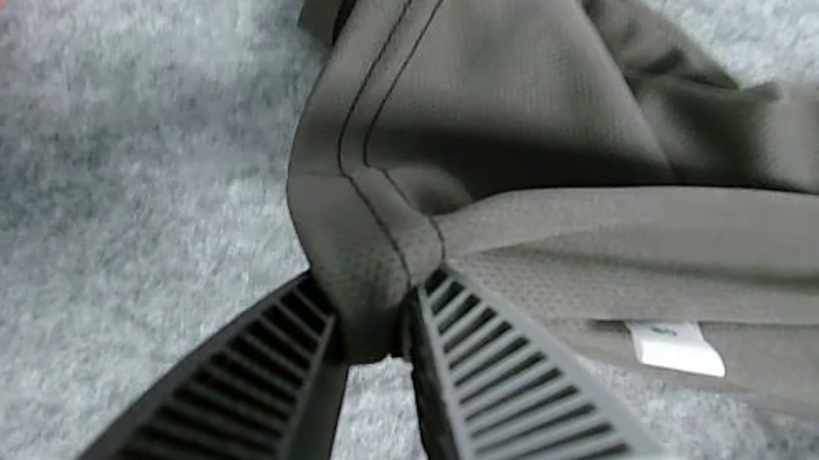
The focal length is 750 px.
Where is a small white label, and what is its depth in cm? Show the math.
Pixel: (675, 348)
Endpoints: (674, 369), (676, 323)
Apparent span = sqrt((676 - 674)^2 + (369 - 323)^2) = 46 px
Actual span: about 1.1 cm
Depth = focal length * actual span / apparent span = 750 * 1.1 / 46 = 17.9 cm
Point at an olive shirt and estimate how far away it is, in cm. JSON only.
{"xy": [545, 103], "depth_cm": 19.0}
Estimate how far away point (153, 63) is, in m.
0.195
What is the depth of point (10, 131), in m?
0.188
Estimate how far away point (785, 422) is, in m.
0.204
